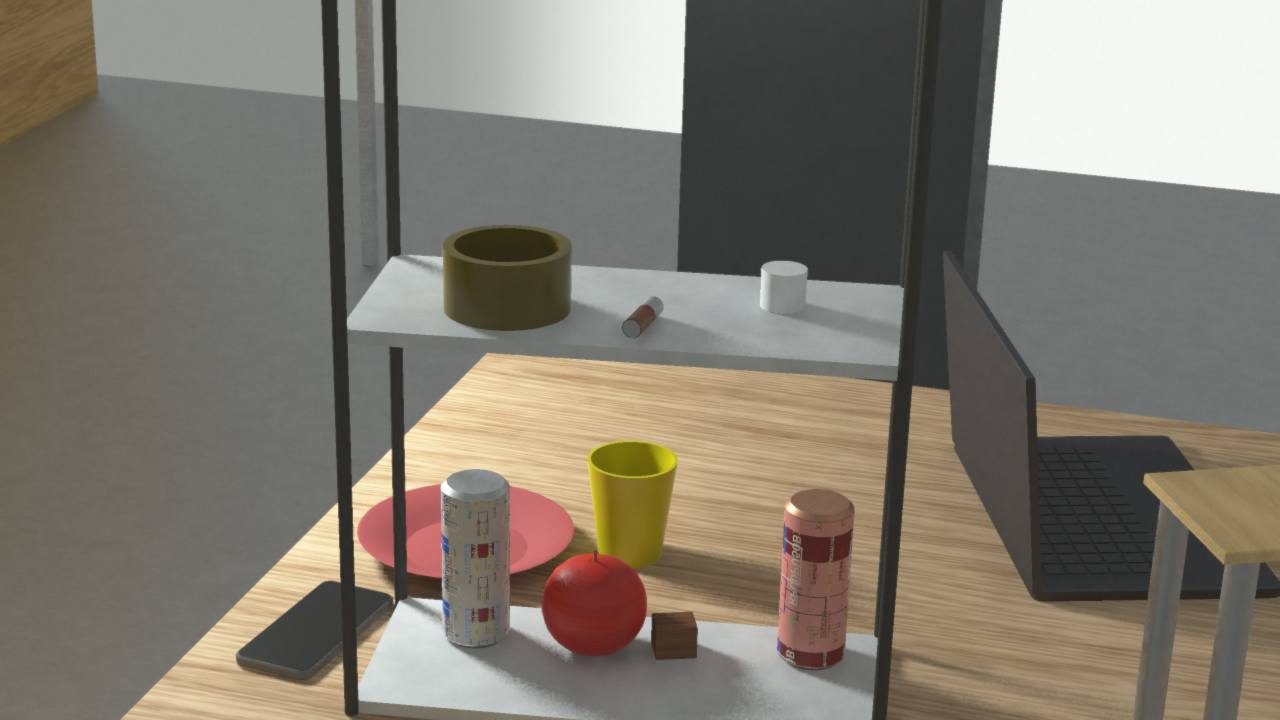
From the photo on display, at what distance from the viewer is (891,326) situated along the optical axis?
1482 millimetres

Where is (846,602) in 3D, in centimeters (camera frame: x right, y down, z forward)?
(15.9, 18.7, 160.9)

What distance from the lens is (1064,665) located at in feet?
5.43

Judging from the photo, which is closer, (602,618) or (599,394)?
(602,618)

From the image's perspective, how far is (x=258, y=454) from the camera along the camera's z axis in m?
3.98

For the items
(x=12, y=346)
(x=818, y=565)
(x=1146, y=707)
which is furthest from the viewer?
(x=12, y=346)

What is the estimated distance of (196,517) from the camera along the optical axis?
3.72 m

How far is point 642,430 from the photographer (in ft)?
6.79

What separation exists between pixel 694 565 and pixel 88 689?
165.8 cm

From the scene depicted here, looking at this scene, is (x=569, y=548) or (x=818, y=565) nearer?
(x=818, y=565)

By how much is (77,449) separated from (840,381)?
7.212 ft

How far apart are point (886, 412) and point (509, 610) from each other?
2.004 ft

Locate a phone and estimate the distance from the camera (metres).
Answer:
(310, 632), 1.660 metres

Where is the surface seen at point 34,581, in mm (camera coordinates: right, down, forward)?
(-1010, 370, 3483)

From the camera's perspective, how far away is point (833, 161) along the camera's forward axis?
10.782 feet

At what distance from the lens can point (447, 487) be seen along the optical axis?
1.60 meters

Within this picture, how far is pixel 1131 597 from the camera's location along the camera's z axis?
175.7 centimetres

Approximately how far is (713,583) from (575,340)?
401 mm

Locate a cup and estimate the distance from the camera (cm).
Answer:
(631,499), 175.8 cm
